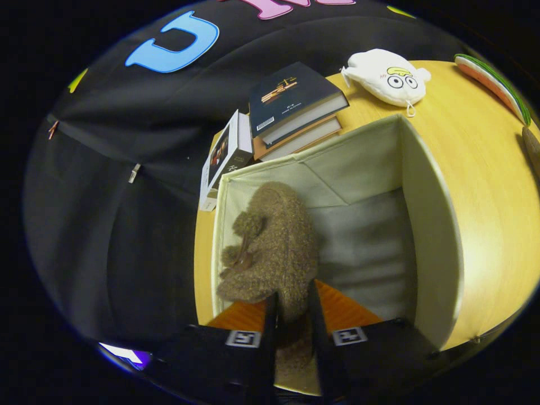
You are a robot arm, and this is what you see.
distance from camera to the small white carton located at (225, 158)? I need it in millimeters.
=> Approximately 376 millimeters
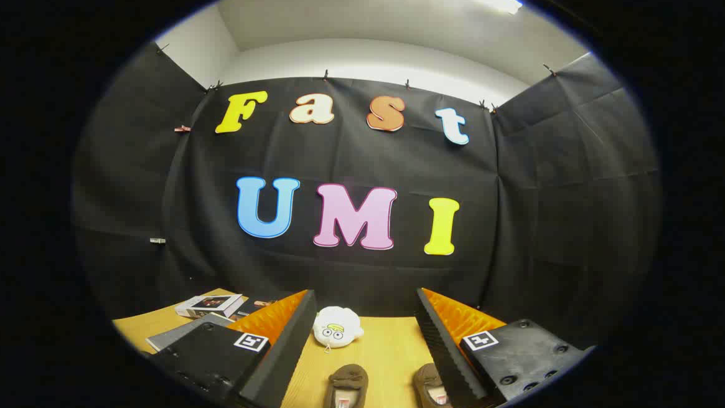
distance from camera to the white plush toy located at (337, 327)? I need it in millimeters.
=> Approximately 494 millimeters
